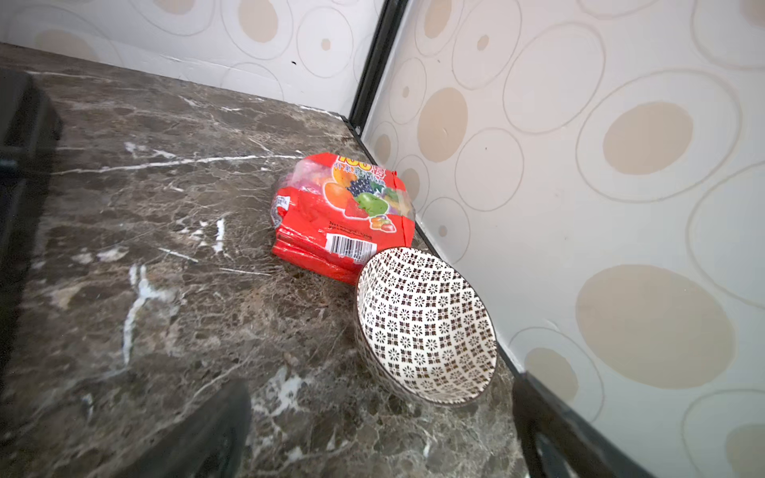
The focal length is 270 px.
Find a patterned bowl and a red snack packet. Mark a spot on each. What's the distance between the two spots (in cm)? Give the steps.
Patterned bowl: at (426, 326), depth ≈ 24.5 cm
Red snack packet: at (344, 214), depth ≈ 26.0 cm
Difference in the image plane ≈ 12.5 cm
Depth difference = 26.0 - 24.5 = 1.5 cm
Straight-line distance = √(difference in the image plane² + depth difference²) = √(12.5² + 1.5²) = 12.6 cm
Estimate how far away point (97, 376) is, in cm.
15.0
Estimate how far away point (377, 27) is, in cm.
49.6
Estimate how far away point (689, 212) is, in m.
0.222
